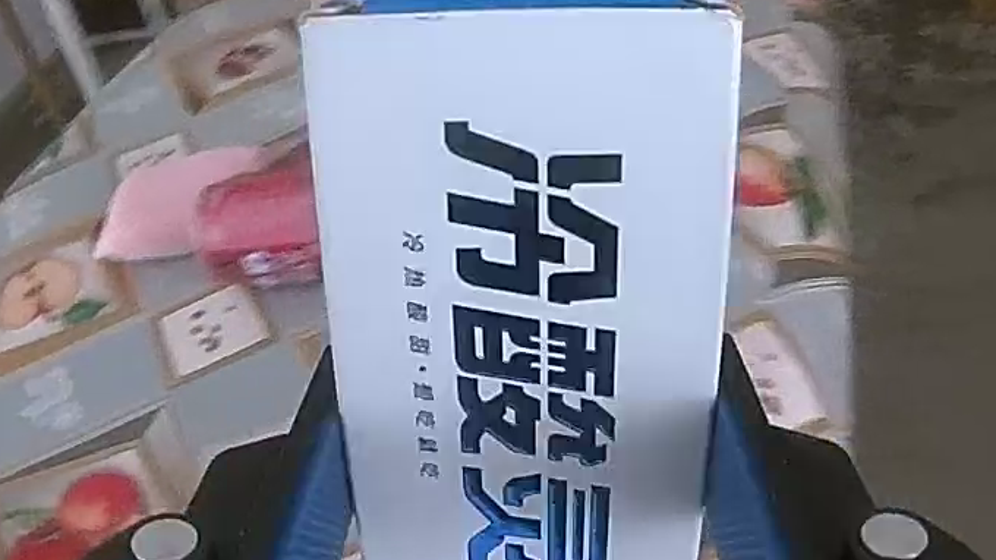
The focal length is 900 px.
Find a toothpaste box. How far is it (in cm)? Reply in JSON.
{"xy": [519, 129], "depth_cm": 9.2}
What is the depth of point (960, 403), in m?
0.885
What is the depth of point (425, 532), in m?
0.105
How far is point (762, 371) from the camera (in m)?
0.397
